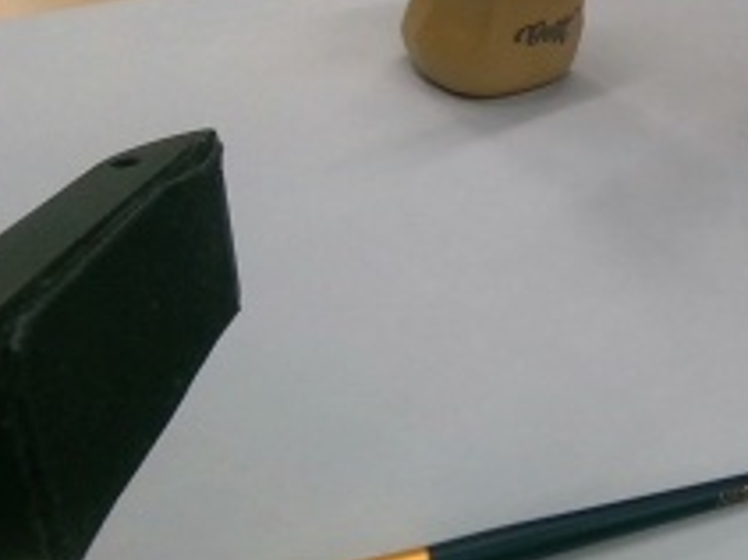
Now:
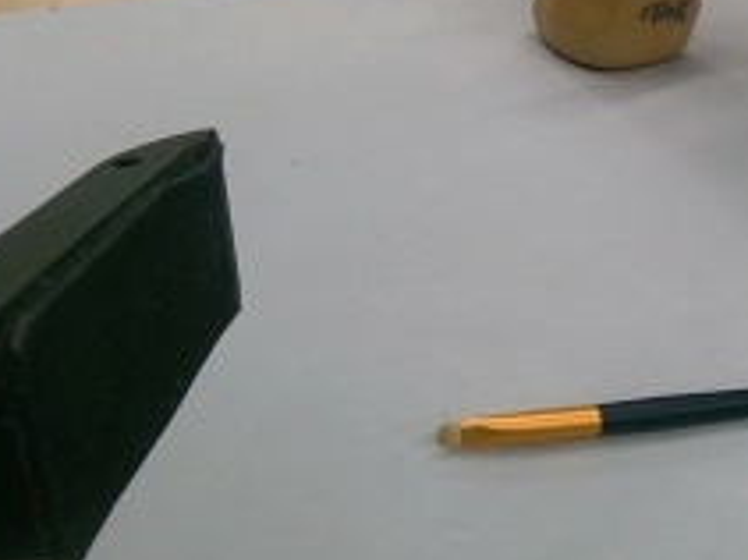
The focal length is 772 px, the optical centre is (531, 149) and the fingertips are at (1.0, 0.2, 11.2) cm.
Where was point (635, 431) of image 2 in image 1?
out of view
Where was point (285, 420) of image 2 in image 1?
out of view
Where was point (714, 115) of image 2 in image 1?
[595, 146]
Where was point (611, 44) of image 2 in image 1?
[484, 70]
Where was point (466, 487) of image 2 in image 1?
out of view
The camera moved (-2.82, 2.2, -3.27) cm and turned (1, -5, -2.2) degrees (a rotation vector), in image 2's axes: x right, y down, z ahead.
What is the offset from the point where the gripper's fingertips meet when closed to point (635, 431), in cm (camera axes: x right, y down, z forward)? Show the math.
In image 1: out of view, so can't triangulate
Depth by eye ≈ 19.7 cm
Right of the camera = (x - centre x) × depth / focal length = (635 - 531) × 19.7 / 772 = 2.7 cm
Down from the camera = (y - centre y) × depth / focal length = (431 - 149) × 19.7 / 772 = 7.2 cm
From the fingertips = (right, down, depth) - fingertips = (2.7, 7.2, 19.7) - (1.0, 0.2, 11.2) = (1.7, 7.0, 8.5) cm
Is that point where the fingertips would close? no
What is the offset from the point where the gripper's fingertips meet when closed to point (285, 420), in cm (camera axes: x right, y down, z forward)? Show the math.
In image 1: out of view, so can't triangulate
Depth by eye ≈ 18.8 cm
Right of the camera = (x - centre x) × depth / focal length = (285 - 531) × 18.8 / 772 = -6.0 cm
Down from the camera = (y - centre y) × depth / focal length = (420 - 149) × 18.8 / 772 = 6.6 cm
From the fingertips = (right, down, depth) - fingertips = (-6.0, 6.6, 18.8) - (1.0, 0.2, 11.2) = (-7.0, 6.4, 7.6) cm
Is that point where the fingertips would close? no
